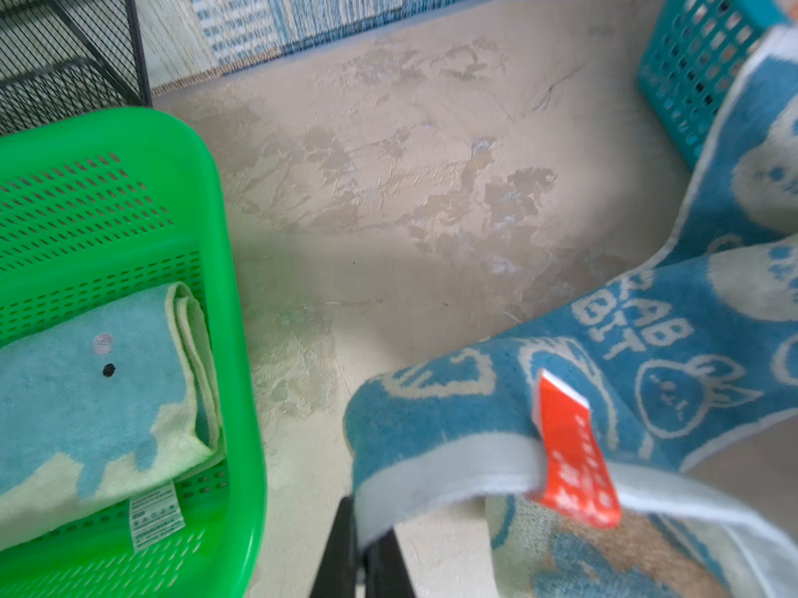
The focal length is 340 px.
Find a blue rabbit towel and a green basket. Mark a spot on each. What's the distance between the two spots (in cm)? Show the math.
Blue rabbit towel: at (78, 416), depth: about 22.5 cm
Green basket: at (61, 217), depth: about 23.8 cm
Gap across the image: about 13.0 cm
Depth gap = 23.8 - 22.5 = 1.3 cm
Total distance = sqrt(gap across the image^2 + depth gap^2) = sqrt(13.0^2 + 1.3^2) = 13.1 cm
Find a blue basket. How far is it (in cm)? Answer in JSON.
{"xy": [706, 36], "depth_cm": 21.3}
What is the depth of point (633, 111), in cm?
28.3
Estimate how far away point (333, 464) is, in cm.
23.0
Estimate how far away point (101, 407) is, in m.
0.225
